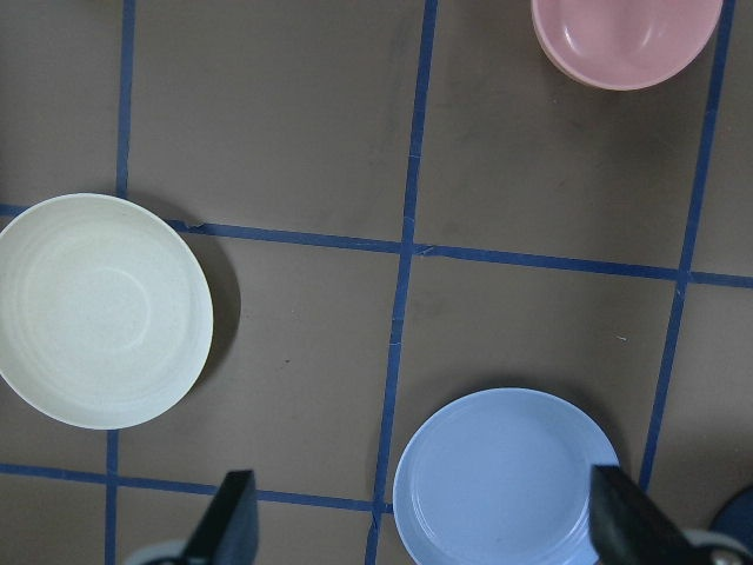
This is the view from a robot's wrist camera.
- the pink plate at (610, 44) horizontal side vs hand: Right
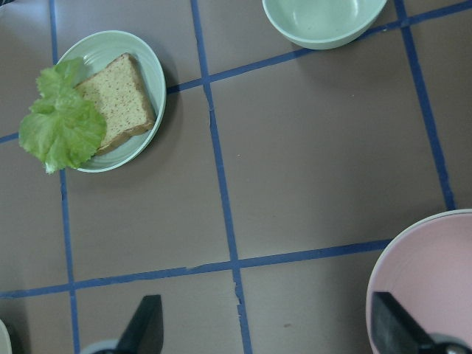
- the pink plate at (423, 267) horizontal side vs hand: Right
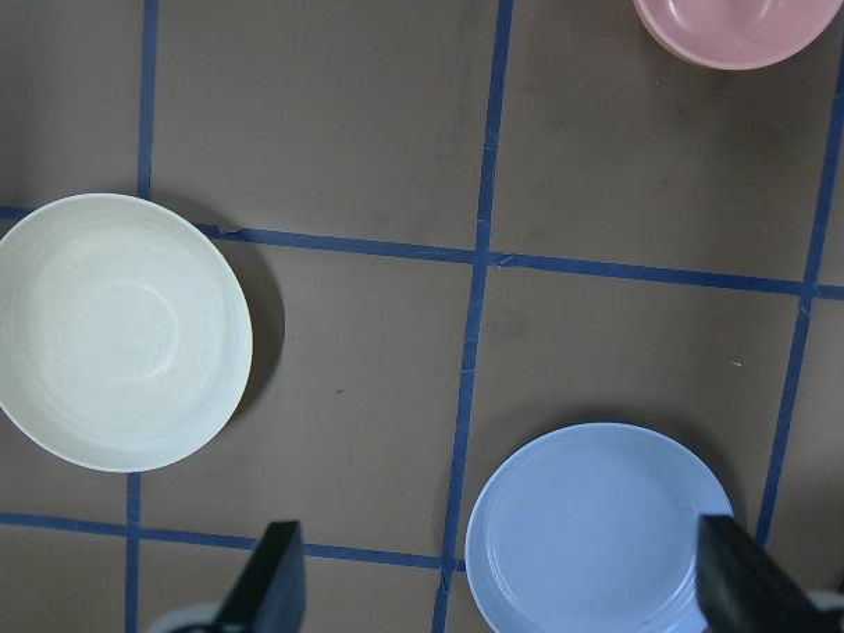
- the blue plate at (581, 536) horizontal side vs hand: Right
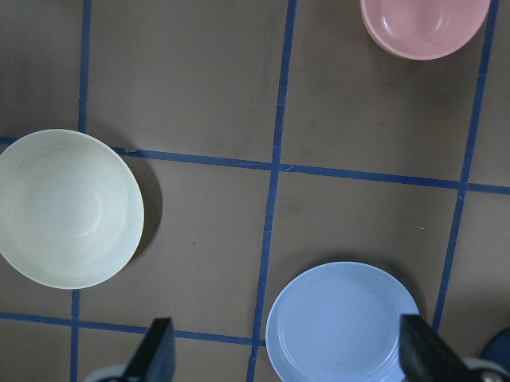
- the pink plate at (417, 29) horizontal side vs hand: Right
